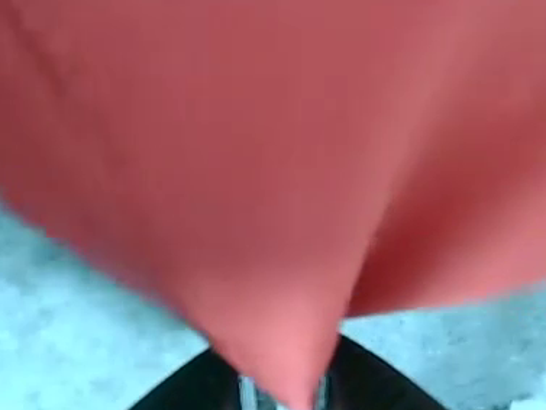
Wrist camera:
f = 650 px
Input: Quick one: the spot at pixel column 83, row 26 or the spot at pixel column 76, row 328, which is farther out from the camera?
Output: The spot at pixel column 76, row 328 is further away.
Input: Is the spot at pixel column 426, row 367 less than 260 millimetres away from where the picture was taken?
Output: yes
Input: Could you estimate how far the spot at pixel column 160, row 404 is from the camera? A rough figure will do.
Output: Its depth is about 104 millimetres.
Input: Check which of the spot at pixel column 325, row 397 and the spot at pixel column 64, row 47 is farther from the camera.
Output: The spot at pixel column 325, row 397 is more distant.
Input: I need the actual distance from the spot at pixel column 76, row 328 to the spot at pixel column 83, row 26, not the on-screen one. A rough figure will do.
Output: ~55 millimetres
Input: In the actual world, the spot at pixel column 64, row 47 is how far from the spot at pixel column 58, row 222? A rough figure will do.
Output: That's roughly 26 millimetres.
